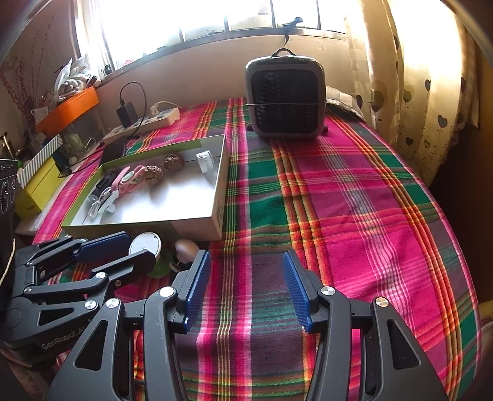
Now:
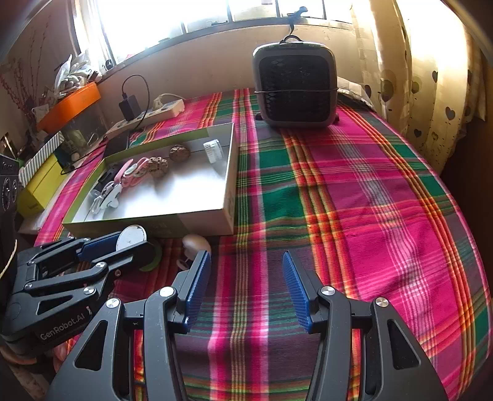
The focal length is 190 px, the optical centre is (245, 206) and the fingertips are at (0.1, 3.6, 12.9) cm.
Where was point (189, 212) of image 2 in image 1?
[181, 219]
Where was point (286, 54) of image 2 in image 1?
[276, 68]
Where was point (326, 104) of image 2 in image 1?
[314, 116]
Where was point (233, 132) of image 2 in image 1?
[224, 143]
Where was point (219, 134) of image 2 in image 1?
[211, 146]
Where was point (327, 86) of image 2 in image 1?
[315, 99]
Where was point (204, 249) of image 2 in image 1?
[200, 251]
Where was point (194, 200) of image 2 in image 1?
[186, 208]
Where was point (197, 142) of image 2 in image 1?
[191, 153]
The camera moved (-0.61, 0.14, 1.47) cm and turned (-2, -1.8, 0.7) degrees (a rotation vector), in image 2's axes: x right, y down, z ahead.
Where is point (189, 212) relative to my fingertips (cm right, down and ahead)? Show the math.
Same point in image 1: (181, 219)
Lens distortion: small
Without the rotation = (181, 219) rotated by (2, 1.8, -0.7) degrees = (188, 213)
Shift in x = 188 - 189 = -1 px, too small to triangulate
Depth by eye: about 13.8 cm
Right of the camera = (x - centre x) * depth / focal length = (189 - 245) * 13.8 / 190 = -4.1 cm
Down from the camera = (y - centre y) * depth / focal length = (212 - 206) * 13.8 / 190 = 0.4 cm
Offset = (right, down, depth) - fingertips = (-4.1, 0.4, 13.8) - (0.1, 3.6, 12.9) = (-4.2, -3.2, 0.9) cm
Between the fingers? no
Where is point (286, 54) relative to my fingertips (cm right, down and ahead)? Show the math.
Same point in image 1: (276, 68)
Lens distortion: too large to triangulate
Depth by eye: about 17.9 cm
Right of the camera: about 5.2 cm
Down from the camera: about -19.3 cm
Offset = (right, down, depth) - fingertips = (5.2, -19.3, 17.9) - (0.1, 3.6, 12.9) = (5.1, -22.9, 5.0) cm
Between the fingers? no
